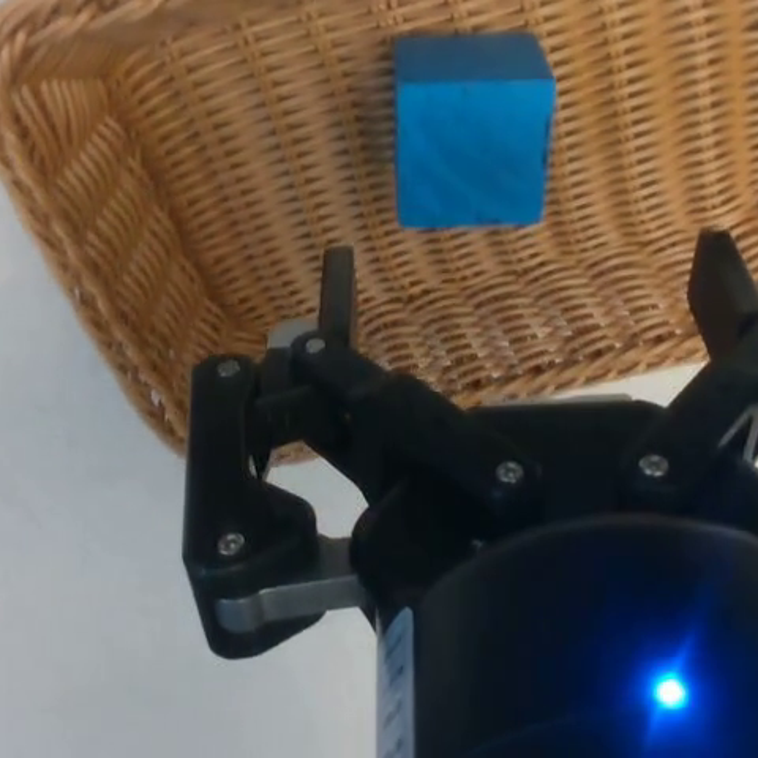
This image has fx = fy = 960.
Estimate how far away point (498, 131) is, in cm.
30.8
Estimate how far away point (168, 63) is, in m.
0.338
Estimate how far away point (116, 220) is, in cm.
34.5
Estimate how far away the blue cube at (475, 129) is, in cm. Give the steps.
True span ≈ 6.5 cm
Edge pixels: (475, 35), (475, 225)
Span in the image = 225 − 35 = 190 px
Distance = focal length × true span ÷ span in the image = 960 × 6.5 ÷ 190 = 32.8 cm
